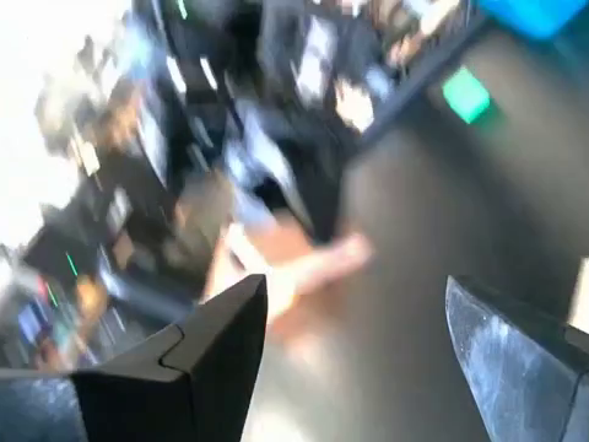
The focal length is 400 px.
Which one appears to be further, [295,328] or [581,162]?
[295,328]

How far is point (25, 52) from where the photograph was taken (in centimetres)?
233.4

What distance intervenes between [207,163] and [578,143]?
26.2cm

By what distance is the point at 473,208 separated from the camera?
33.0 centimetres

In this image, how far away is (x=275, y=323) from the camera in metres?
0.527

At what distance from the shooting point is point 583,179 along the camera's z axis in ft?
0.834

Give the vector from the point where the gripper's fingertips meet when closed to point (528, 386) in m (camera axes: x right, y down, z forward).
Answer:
(0.023, 0.010, -0.041)

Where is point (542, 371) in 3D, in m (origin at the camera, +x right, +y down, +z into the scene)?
(0.042, 0.026, 0.064)

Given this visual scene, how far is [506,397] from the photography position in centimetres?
7.5

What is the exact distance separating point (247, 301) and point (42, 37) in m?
2.793

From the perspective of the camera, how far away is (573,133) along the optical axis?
28.0 centimetres

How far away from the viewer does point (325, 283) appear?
472mm

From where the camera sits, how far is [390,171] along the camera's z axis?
480mm

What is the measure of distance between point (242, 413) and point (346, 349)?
0.310 meters

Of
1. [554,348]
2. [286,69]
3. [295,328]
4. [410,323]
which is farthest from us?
[295,328]

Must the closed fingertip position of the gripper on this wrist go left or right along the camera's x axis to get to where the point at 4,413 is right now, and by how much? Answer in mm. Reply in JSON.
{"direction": "left", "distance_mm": 45}

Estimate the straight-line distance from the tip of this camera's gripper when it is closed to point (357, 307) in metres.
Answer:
0.298

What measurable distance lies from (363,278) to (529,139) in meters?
0.202

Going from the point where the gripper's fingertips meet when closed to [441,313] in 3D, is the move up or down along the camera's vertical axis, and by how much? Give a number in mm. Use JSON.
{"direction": "down", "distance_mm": 52}

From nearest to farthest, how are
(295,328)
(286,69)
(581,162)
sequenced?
1. (286,69)
2. (581,162)
3. (295,328)

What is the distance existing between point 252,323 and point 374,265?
0.335 m

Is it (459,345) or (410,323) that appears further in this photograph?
(410,323)

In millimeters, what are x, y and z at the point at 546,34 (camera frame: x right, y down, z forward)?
(240, -177, 359)

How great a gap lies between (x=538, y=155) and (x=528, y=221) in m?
0.062

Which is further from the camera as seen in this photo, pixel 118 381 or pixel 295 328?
pixel 295 328

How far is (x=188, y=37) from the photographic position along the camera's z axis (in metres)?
0.257

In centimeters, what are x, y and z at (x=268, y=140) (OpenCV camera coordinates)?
(-1.3, -4.2, 20.9)
